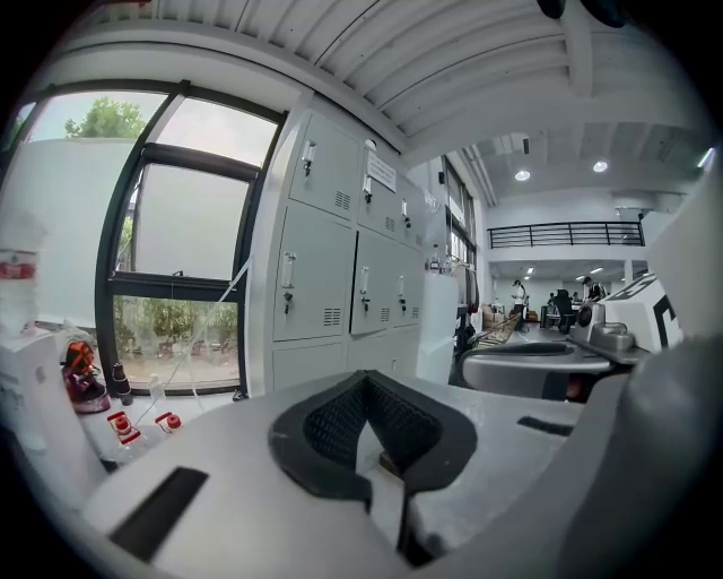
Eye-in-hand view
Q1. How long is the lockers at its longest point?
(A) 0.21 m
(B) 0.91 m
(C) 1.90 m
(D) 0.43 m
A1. D

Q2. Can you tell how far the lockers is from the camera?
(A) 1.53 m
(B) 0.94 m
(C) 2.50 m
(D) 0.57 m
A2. D

